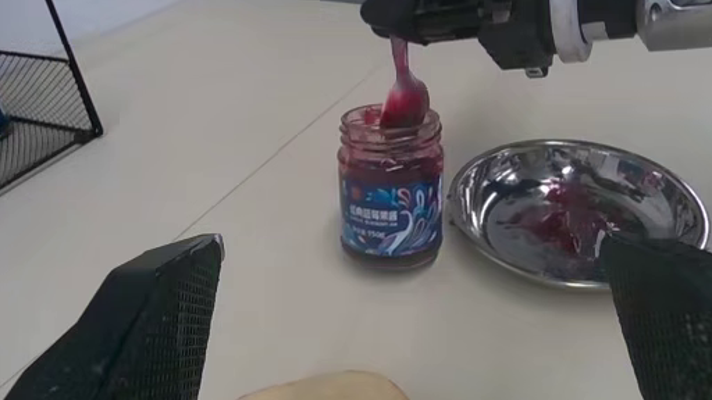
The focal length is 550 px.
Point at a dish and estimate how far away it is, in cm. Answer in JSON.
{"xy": [644, 189], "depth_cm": 33.1}
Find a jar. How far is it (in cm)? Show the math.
Location: (391, 189)
Edge pixels: (340, 186), (442, 186)
Size in pixels = 442 - 340 = 102 px
True size ≈ 5.4 cm
Distance from the camera = focal length · true size / size in pixels = 550 · 5.4 / 102 = 29.1 cm
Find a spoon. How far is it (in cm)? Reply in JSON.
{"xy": [399, 74], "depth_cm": 28.7}
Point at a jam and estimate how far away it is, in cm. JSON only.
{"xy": [391, 124], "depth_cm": 28.0}
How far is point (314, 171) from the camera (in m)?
0.403
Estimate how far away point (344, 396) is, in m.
0.232
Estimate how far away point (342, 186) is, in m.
0.287
